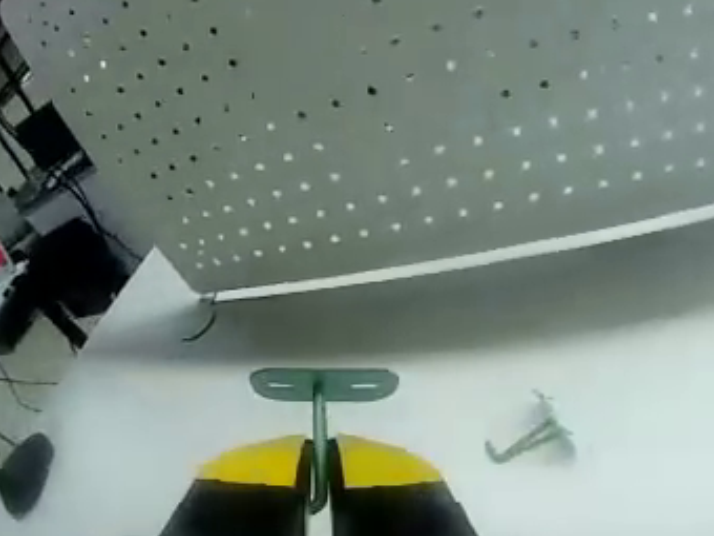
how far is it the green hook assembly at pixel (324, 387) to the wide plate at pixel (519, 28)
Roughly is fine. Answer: About 0.21 m, straight-line.
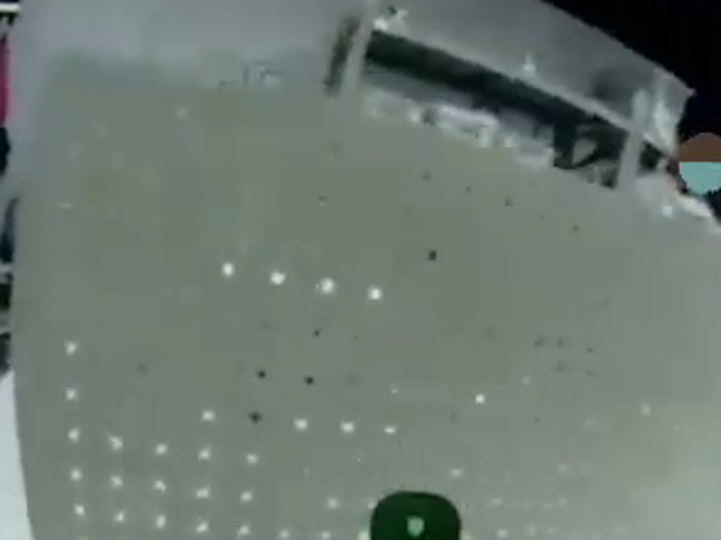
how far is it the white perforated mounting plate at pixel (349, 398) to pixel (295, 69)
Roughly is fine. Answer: About 2.60 m, straight-line.
